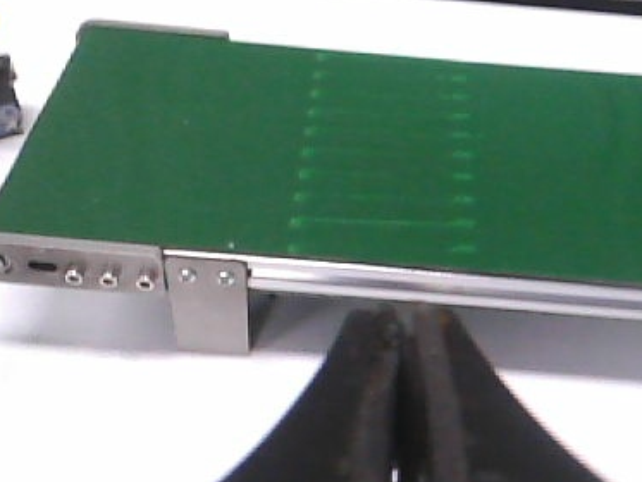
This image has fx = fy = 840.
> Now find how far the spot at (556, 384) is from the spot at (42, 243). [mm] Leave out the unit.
236
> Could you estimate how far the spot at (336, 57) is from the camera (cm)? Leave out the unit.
44.3
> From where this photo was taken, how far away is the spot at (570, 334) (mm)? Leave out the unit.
414
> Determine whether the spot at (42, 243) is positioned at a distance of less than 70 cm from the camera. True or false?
true
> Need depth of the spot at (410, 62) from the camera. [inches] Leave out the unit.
17.4
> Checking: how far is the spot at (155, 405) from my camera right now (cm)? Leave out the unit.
38.7
